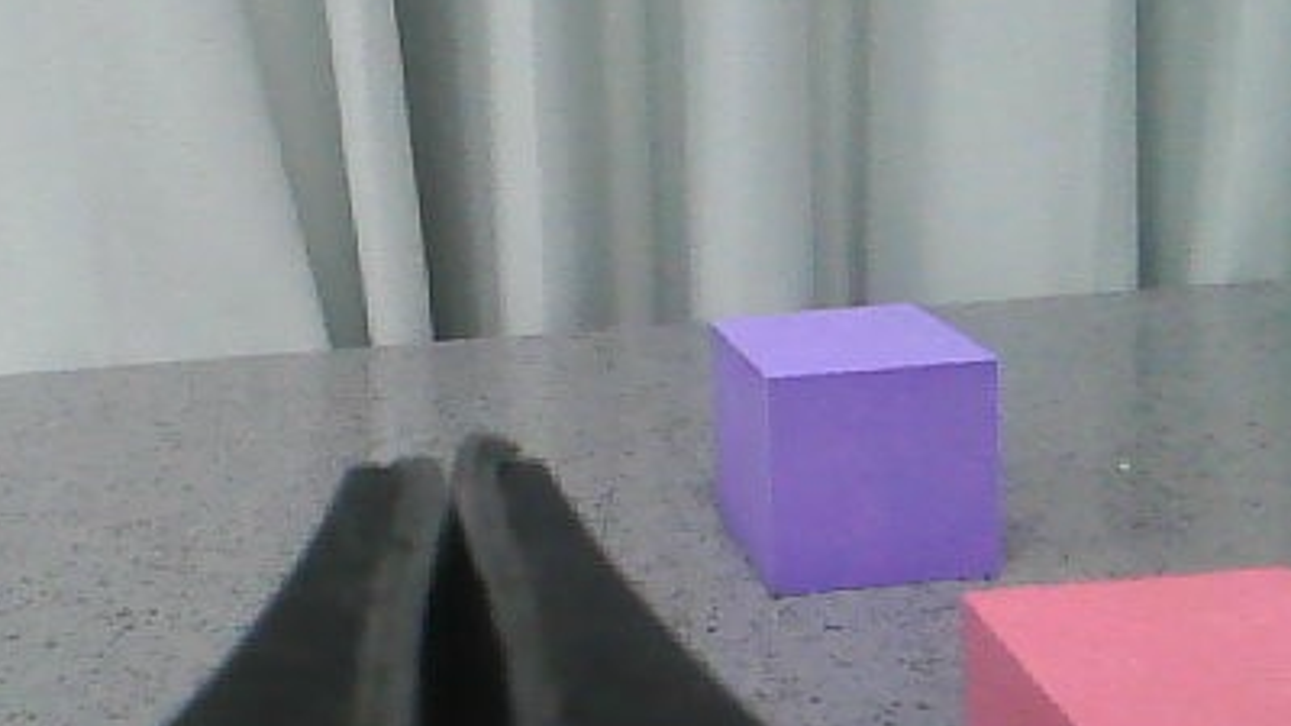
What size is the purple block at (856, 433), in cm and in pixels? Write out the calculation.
Real size ≈ 7.9 cm
Edges: (851, 309), (863, 587)
Size in the image = sqrt((863 - 851)^2 + (587 - 309)^2) = 278 px
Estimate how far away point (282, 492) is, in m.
0.514
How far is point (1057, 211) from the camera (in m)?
0.682
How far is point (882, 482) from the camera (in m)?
0.412
